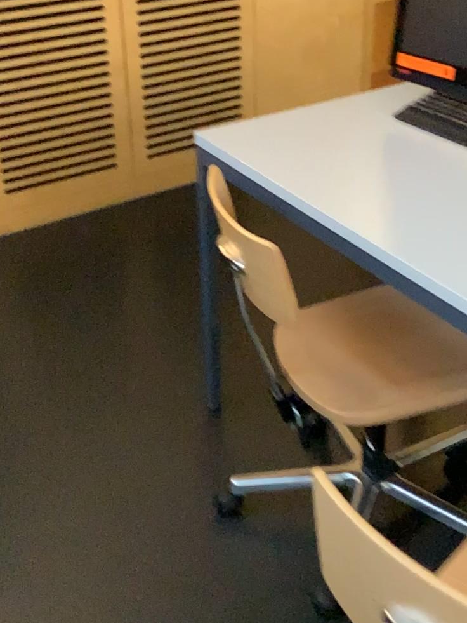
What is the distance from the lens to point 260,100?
12.4ft

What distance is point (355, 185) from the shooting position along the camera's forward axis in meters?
1.89

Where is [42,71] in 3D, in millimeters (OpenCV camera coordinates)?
(-618, -775, 3256)

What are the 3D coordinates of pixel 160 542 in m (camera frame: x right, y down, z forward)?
(-0.15, 0.48, 2.13)

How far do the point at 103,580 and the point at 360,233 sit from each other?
87cm

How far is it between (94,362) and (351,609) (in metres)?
1.74

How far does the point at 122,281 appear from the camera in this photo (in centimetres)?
309

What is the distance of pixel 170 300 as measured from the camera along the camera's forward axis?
9.79 feet

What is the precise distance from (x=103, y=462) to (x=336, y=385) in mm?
719

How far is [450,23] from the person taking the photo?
6.78 ft

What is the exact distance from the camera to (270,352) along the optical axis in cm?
200

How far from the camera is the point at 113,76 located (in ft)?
11.1

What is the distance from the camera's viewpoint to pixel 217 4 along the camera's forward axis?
3.51m

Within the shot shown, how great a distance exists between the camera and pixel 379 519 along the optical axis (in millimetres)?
1917

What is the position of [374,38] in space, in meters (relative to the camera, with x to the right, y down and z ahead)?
(0.60, -1.16, 4.22)
